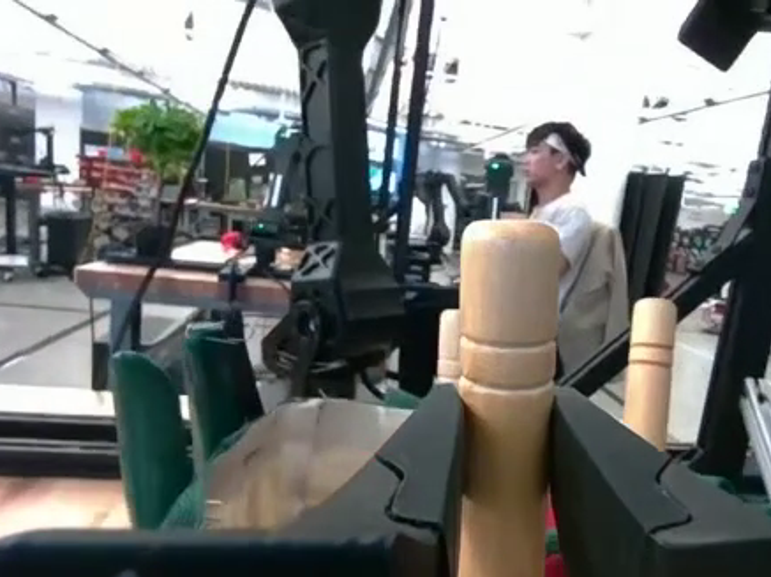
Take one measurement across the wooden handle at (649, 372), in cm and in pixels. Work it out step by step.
Real size ~ 1.7 cm
Edge pixels: (627, 371), (671, 374)
Size in pixels = sqrt((671 - 627)**2 + (374 - 371)**2) = 44 px
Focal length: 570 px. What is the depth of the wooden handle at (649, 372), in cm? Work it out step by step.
Distance from the camera = focal length * real size / size in pixels = 570 * 1.7 / 44 = 22.0 cm
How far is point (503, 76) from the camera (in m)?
3.80
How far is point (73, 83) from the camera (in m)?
3.85
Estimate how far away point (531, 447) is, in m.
0.10
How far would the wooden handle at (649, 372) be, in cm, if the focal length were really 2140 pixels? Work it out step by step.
Distance from the camera = focal length * real size / size in pixels = 2140 * 1.7 / 44 = 82.7 cm
